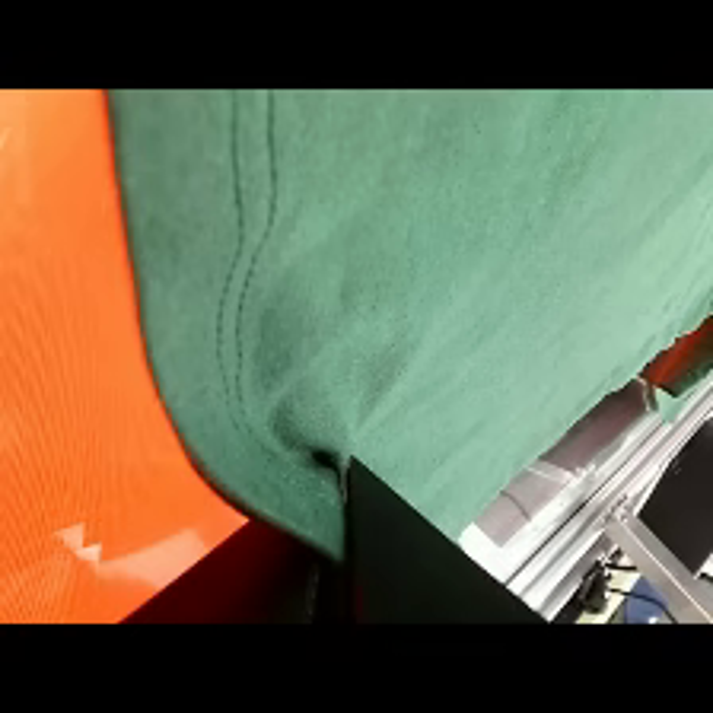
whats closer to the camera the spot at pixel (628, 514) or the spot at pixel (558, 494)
spot at pixel (558, 494)
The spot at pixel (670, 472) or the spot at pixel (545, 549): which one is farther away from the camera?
spot at pixel (670, 472)
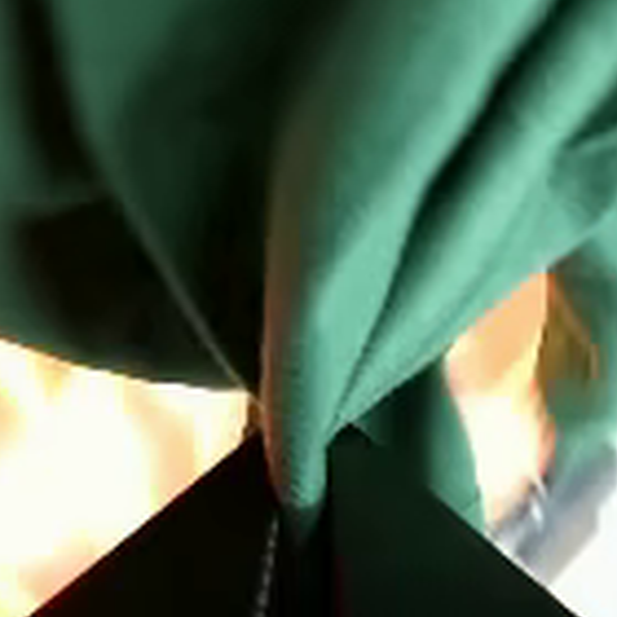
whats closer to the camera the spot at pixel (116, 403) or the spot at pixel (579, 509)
spot at pixel (116, 403)
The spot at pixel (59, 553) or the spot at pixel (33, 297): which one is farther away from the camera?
spot at pixel (59, 553)
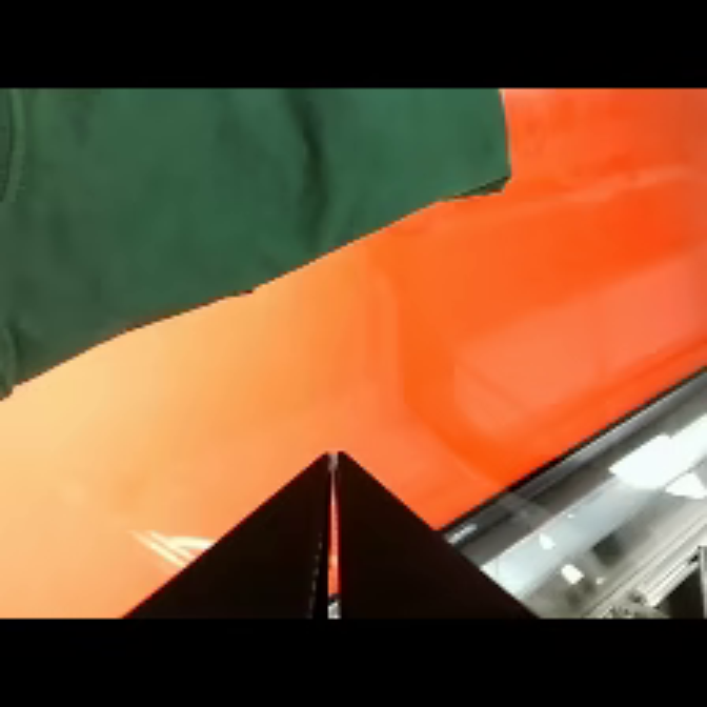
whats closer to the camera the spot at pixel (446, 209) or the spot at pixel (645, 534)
spot at pixel (446, 209)
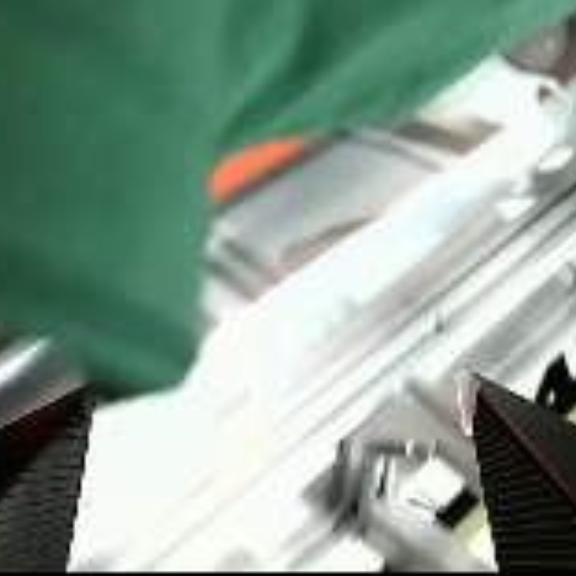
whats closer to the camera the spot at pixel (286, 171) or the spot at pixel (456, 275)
spot at pixel (286, 171)
